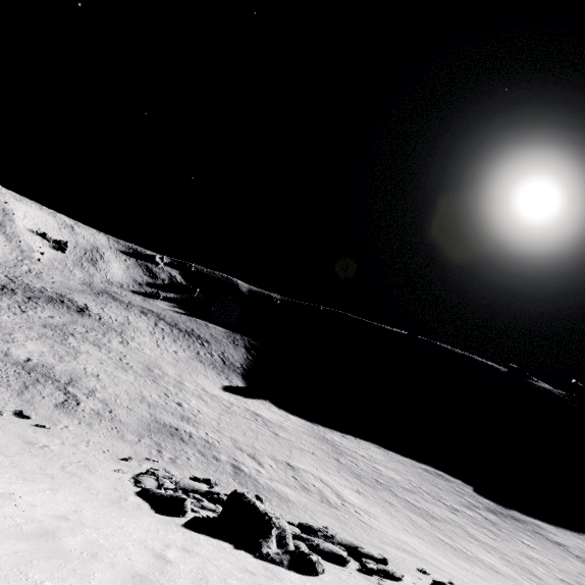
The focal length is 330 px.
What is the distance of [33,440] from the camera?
44.3ft

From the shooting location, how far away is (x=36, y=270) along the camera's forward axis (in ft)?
214

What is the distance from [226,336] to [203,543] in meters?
70.6

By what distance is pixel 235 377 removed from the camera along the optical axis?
2297 inches

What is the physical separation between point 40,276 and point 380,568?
245ft

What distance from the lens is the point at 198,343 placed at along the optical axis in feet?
212

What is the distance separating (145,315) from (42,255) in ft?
100

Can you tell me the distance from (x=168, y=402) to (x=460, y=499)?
104ft

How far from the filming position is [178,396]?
3215cm

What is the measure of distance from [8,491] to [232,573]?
536 centimetres

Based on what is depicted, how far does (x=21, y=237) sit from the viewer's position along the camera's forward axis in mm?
72187

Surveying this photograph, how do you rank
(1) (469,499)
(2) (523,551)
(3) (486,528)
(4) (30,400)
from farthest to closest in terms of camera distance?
(1) (469,499), (3) (486,528), (2) (523,551), (4) (30,400)

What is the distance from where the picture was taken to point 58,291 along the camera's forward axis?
57084 millimetres

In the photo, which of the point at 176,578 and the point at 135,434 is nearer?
the point at 176,578

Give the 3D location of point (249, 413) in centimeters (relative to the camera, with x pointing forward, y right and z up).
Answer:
(3955, -521, -1458)

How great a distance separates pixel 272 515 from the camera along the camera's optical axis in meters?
10.3

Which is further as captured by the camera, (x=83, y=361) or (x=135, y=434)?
(x=83, y=361)

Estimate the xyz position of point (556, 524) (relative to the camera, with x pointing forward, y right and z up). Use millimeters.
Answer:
(37433, 30139, -26459)

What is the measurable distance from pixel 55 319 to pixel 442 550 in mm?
46581

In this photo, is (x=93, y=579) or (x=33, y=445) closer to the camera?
(x=93, y=579)

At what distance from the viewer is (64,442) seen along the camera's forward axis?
15.0 meters

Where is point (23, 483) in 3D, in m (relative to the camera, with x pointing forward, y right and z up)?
(8.53, -6.91, -4.93)

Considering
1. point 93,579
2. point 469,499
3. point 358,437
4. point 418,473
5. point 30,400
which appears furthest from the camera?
point 358,437
